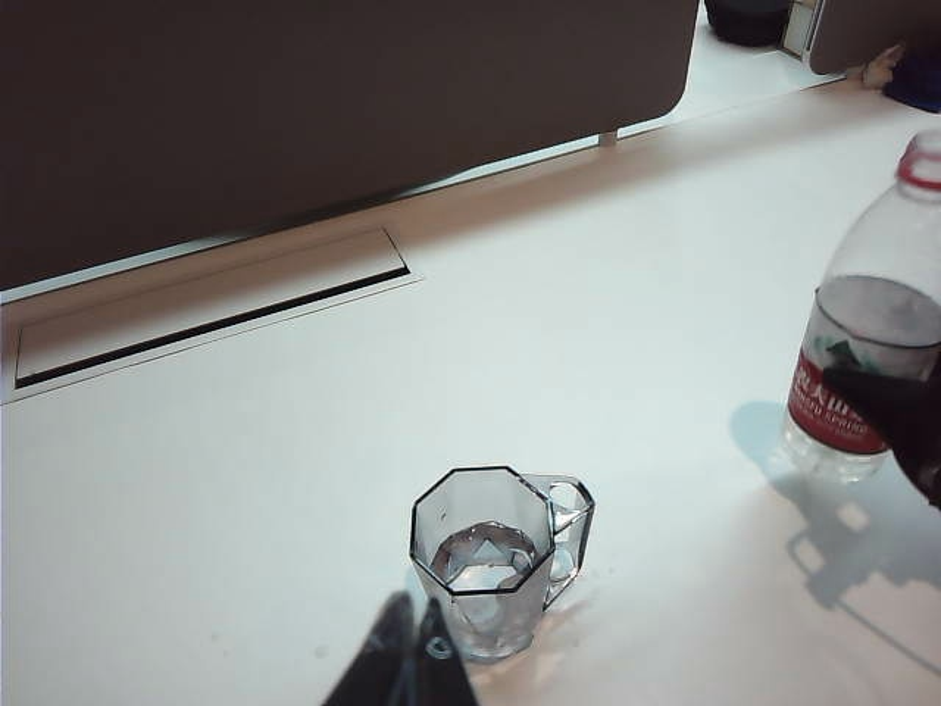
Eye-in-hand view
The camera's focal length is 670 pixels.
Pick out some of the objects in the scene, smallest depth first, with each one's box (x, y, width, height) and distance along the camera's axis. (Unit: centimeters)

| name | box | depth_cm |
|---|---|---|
| clear glass mug | [410, 466, 185, 196] | 43.7 |
| dark desk divider panel | [0, 0, 697, 288] | 60.8 |

